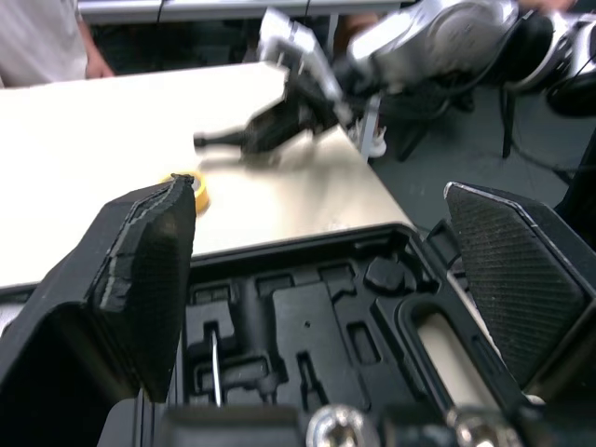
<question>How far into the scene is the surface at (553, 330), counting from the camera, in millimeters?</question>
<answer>approximately 62 millimeters</answer>
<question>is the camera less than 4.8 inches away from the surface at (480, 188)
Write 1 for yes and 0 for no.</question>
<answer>1</answer>
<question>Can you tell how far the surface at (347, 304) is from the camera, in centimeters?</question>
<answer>approximately 26.2 centimeters</answer>
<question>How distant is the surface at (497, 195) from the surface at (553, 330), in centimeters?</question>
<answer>approximately 3.1 centimeters</answer>
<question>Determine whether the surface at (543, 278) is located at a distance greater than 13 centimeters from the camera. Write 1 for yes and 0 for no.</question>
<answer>0</answer>
